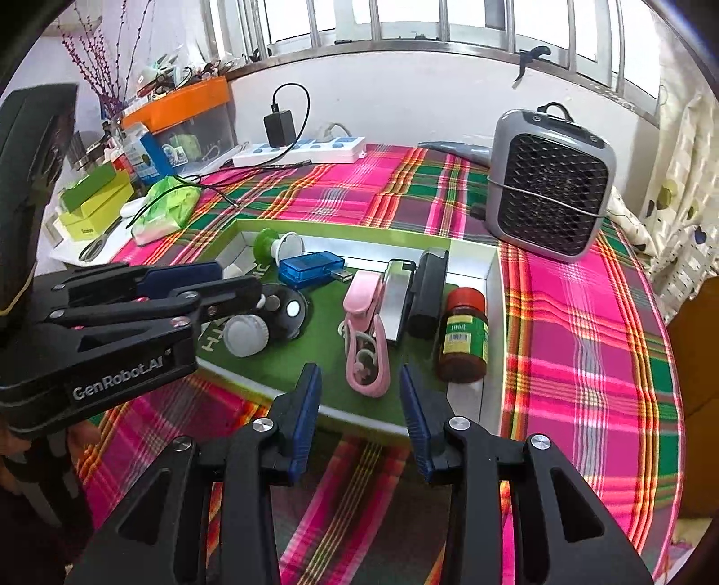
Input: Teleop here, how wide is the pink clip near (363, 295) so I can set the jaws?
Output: 22 millimeters
